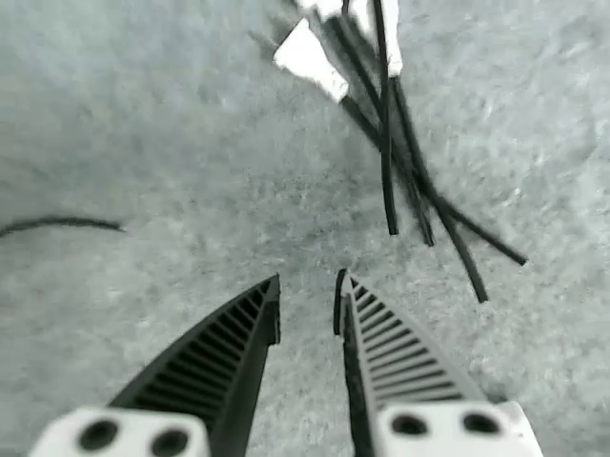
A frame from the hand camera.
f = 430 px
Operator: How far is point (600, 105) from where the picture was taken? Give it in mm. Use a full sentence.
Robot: The depth of point (600, 105) is 222 millimetres.
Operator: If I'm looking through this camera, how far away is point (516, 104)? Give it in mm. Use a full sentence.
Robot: Along the camera's viewing axis, point (516, 104) is 226 millimetres out.
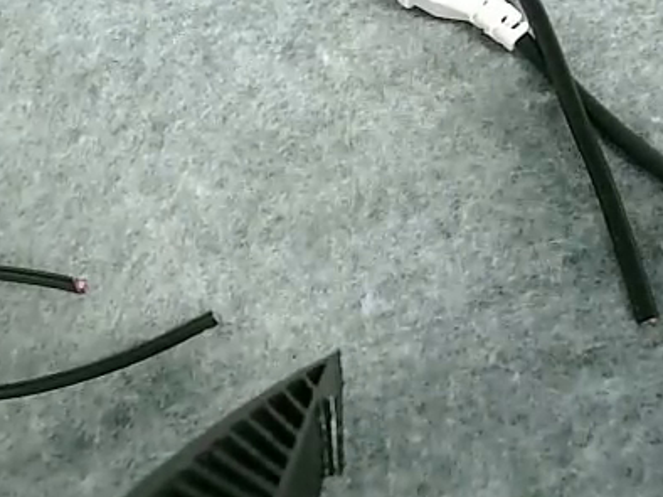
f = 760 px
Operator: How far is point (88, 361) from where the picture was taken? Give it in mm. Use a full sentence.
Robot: The depth of point (88, 361) is 213 millimetres.
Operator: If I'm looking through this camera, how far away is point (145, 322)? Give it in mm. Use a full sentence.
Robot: Along the camera's viewing axis, point (145, 322) is 212 millimetres out.
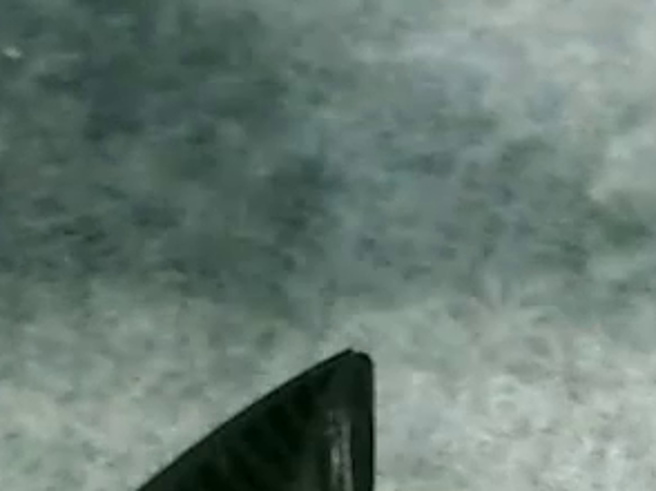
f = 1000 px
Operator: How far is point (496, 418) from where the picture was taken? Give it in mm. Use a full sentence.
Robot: The depth of point (496, 418) is 135 millimetres.
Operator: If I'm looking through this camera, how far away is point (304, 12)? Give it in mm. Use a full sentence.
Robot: Along the camera's viewing axis, point (304, 12) is 123 millimetres out.
